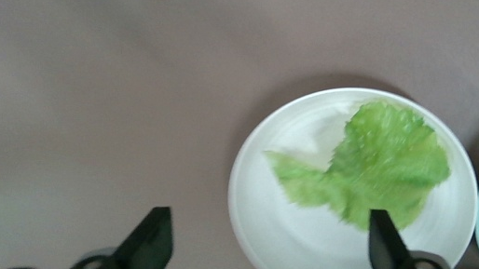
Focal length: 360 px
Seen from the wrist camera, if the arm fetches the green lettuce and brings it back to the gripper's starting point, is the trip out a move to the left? No.
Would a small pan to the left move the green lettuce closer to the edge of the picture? Yes.
